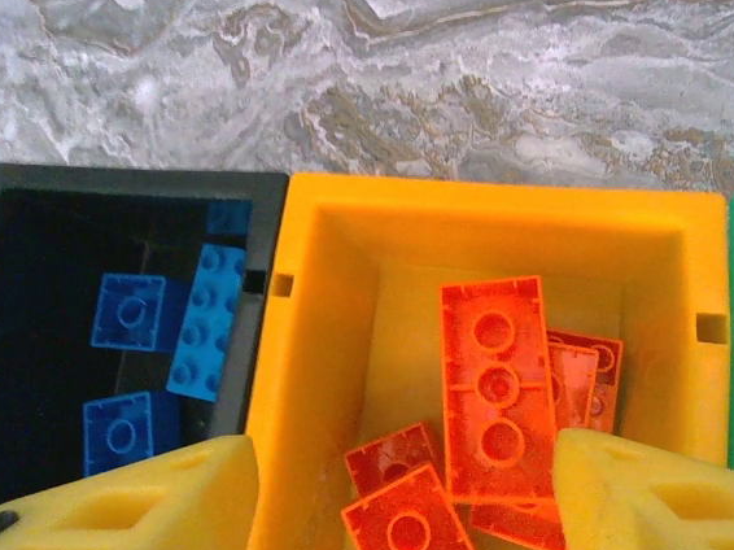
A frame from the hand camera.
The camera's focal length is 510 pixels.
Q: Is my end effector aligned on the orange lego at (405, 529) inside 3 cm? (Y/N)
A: N
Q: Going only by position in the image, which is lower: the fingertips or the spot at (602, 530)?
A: the spot at (602, 530)
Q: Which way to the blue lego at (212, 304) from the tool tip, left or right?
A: left
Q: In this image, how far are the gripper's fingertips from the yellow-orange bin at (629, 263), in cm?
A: roughly 10.7 cm
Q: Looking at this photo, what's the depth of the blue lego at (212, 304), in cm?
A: roughly 21.2 cm
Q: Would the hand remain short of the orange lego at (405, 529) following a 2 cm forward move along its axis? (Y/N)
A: Y
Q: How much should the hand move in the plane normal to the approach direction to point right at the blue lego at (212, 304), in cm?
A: left: 8.0 cm, down: 3.4 cm
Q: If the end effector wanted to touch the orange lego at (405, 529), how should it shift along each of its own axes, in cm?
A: right: 0.1 cm, down: 6.9 cm, forward: 3.7 cm
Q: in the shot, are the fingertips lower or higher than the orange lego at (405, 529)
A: higher
